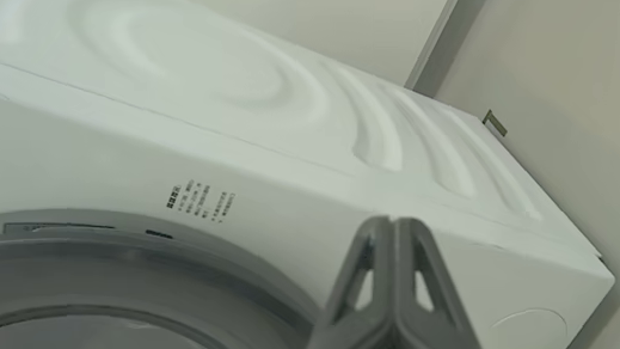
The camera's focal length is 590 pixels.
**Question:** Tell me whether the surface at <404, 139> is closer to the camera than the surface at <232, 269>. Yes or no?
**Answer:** no

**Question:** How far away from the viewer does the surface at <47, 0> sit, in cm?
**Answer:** ~47.9 cm

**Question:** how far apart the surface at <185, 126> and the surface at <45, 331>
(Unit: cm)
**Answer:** ~23.0 cm

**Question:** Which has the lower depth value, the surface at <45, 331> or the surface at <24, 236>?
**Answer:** the surface at <24, 236>

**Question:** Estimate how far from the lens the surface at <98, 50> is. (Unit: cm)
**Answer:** ~44.8 cm

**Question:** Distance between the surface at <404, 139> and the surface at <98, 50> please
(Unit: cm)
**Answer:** ~29.9 cm

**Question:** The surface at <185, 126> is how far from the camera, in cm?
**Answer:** ~41.9 cm

